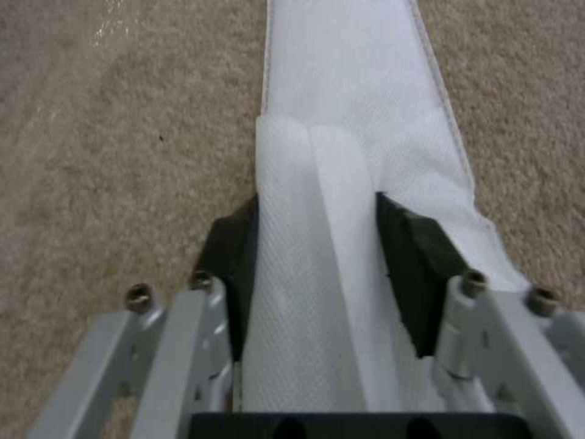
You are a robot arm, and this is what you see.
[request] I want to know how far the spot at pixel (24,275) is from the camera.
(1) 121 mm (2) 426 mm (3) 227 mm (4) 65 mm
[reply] (1)
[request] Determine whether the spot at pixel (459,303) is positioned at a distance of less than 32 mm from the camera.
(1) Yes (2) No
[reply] (2)
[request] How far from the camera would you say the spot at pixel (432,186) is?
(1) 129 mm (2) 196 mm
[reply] (1)
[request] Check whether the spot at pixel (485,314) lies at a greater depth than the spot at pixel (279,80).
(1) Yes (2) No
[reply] (2)
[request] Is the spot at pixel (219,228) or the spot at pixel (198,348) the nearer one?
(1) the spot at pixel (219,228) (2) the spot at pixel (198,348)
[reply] (2)
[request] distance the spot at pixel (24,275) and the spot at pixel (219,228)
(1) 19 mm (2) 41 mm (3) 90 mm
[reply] (3)
